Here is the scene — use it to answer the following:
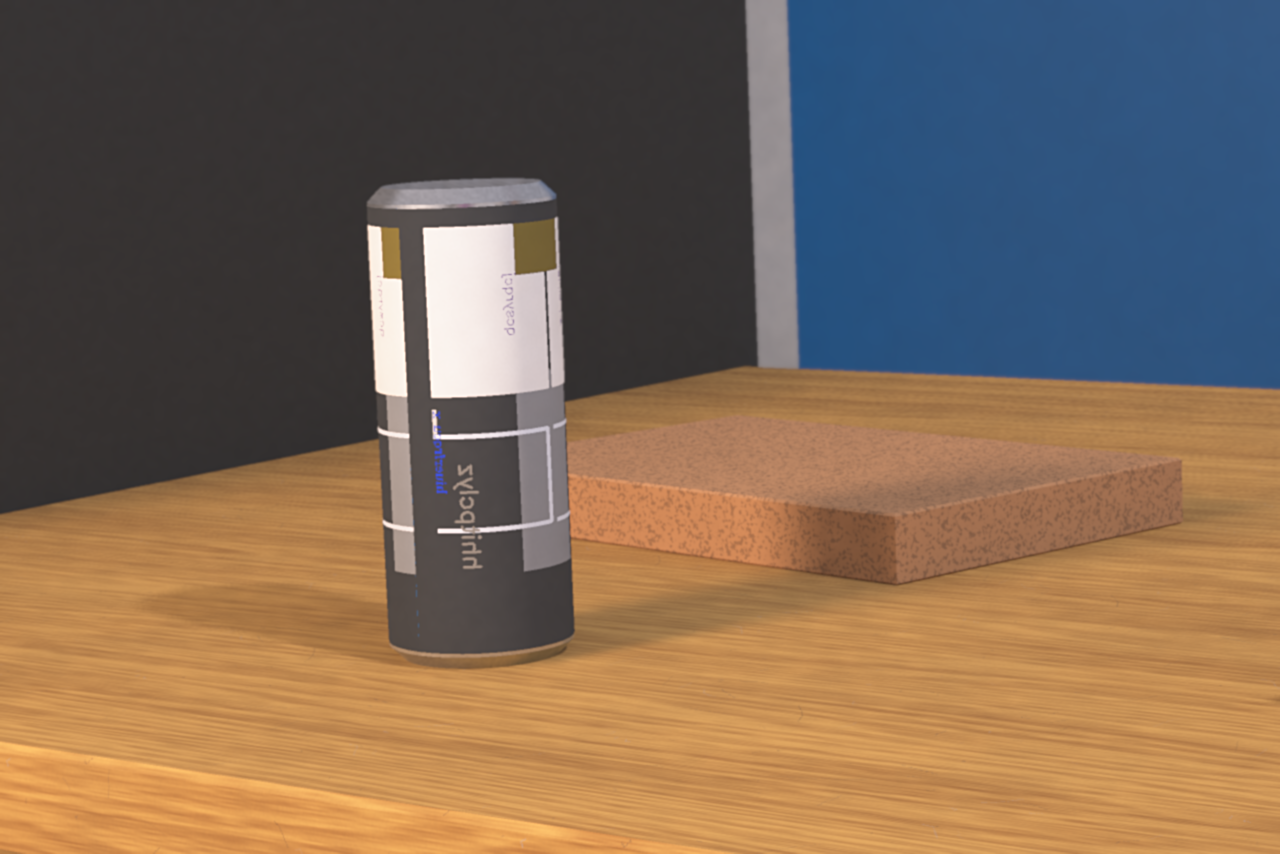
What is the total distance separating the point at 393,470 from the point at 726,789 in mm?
188

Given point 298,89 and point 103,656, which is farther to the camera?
point 298,89

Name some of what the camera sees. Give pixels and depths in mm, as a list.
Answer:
- box (858,496): 1040 mm

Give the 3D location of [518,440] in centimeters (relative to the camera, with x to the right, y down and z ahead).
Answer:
(-3.4, 0.4, 89.7)

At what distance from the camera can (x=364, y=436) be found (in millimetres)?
1391

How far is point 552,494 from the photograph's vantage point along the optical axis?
90.8cm

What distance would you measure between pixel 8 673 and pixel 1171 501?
15.75 inches

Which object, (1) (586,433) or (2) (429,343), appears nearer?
(2) (429,343)

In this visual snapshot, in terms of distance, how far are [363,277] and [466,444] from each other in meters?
0.502

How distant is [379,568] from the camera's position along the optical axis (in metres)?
1.075

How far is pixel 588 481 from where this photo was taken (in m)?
1.107

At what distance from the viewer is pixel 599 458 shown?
115.0 cm

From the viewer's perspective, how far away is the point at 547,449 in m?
0.905

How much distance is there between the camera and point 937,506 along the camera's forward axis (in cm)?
101.6

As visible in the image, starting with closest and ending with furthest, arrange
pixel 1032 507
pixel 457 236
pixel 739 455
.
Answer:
1. pixel 457 236
2. pixel 1032 507
3. pixel 739 455

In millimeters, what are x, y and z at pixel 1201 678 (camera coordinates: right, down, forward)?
(148, 66, 856)

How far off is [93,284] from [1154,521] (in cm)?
43.0

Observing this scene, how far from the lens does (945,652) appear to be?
35.54 inches
